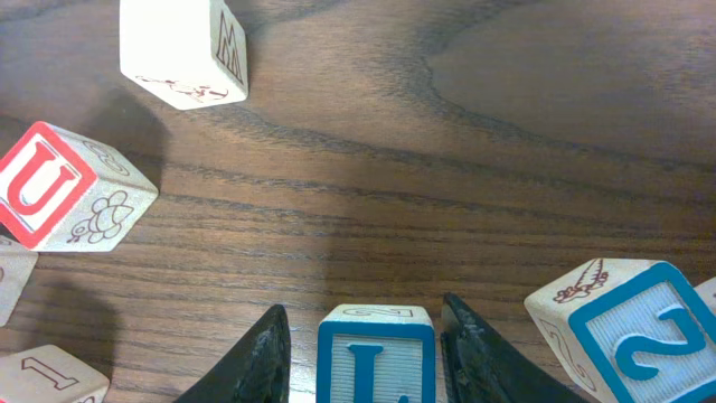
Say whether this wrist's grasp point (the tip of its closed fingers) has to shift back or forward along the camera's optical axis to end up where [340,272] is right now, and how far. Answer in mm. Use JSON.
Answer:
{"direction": "forward", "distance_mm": 31}

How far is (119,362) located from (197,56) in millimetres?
110

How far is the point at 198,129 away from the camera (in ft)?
0.460

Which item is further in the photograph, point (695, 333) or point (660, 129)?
point (660, 129)

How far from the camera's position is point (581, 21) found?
0.131m

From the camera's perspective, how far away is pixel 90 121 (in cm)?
14.6

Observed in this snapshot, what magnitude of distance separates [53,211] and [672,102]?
0.667ft

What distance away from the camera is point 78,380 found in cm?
12.1

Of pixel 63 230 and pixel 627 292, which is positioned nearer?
pixel 627 292

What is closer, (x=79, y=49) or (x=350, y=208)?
(x=350, y=208)

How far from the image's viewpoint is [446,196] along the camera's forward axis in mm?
126

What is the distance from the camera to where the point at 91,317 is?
133mm

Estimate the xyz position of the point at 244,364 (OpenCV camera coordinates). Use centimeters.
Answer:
(-2.0, 3.0, 6.6)

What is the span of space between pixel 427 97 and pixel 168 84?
3.53 inches

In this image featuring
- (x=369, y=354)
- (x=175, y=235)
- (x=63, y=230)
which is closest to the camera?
(x=369, y=354)

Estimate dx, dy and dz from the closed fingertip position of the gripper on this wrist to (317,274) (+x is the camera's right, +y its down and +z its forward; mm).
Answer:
(-13, -9, 32)

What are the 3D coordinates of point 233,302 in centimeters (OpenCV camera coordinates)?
(-4.3, 3.7, 12.9)

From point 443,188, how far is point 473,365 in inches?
2.64

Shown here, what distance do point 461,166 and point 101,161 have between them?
0.121 m

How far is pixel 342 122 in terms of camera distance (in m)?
0.134

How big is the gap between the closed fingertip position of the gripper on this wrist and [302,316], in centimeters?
3.6

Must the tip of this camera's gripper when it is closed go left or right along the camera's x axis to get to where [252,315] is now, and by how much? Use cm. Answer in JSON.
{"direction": "left", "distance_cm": 3.6}

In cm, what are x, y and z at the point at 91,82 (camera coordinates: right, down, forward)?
(-10.9, -4.8, 14.9)

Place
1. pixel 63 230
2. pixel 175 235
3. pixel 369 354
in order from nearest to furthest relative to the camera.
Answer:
1. pixel 369 354
2. pixel 63 230
3. pixel 175 235

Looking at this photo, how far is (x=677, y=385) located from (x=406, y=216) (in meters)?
0.080

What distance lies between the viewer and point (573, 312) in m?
0.088

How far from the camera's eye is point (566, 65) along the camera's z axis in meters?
0.129
